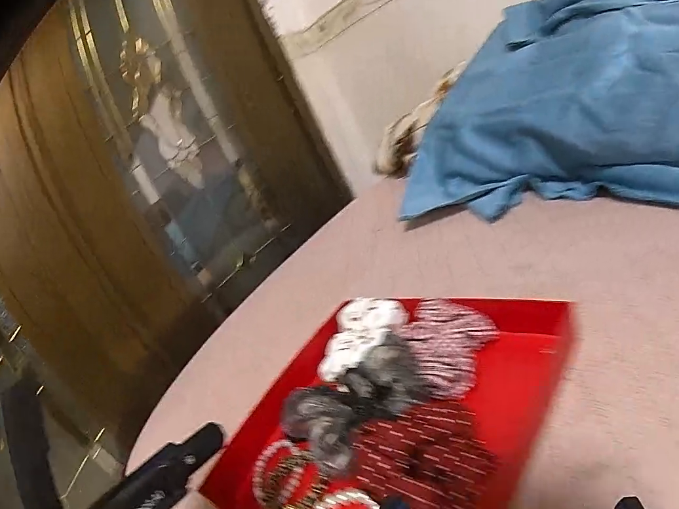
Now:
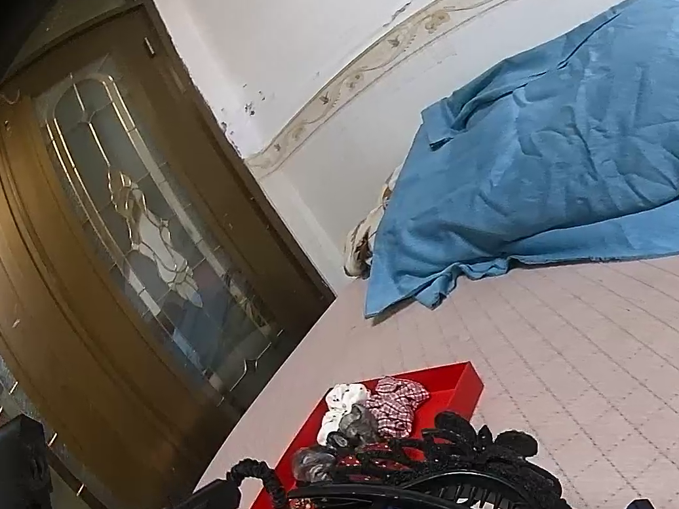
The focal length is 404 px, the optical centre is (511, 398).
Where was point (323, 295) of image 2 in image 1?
[342, 193]
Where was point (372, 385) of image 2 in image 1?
[412, 306]
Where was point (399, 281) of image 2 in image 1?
[447, 184]
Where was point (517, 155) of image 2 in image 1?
[630, 71]
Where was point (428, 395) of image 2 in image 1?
[500, 335]
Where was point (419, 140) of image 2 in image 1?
[495, 38]
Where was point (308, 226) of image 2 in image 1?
[338, 118]
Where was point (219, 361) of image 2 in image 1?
[212, 254]
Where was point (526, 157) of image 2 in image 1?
[647, 74]
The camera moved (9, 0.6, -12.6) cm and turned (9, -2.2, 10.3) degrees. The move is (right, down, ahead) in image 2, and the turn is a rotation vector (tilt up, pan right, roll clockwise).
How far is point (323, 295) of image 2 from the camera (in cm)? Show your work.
Match in image 1: (342, 193)
Lens distortion: too large to triangulate
Depth by eye ≈ 127.4 cm
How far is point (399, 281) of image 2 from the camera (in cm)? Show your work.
Match in image 1: (447, 184)
Lens distortion: too large to triangulate
Depth by eye ≈ 73.3 cm
